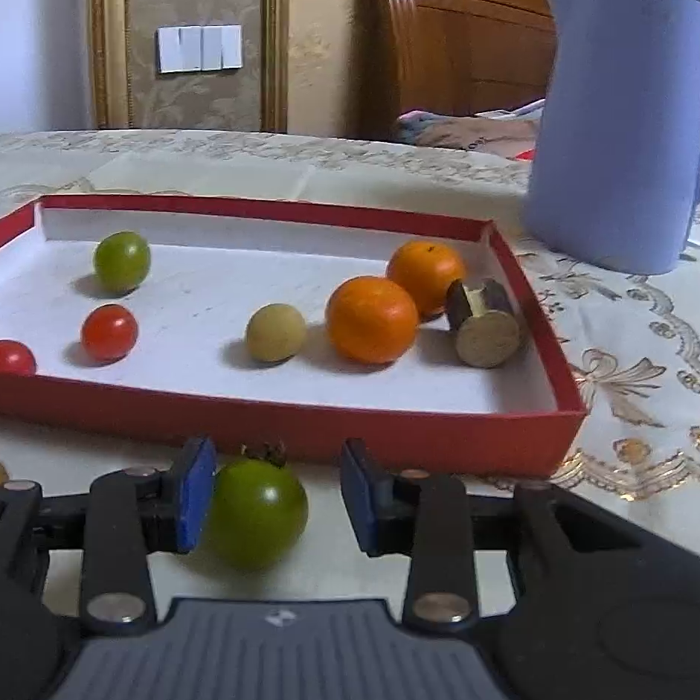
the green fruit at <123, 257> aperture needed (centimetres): 3.4
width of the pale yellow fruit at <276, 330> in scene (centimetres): 2.9
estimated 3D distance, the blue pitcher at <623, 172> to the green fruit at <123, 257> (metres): 0.350
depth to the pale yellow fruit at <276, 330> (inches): 9.8
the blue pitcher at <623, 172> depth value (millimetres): 342
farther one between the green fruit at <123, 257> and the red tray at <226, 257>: red tray
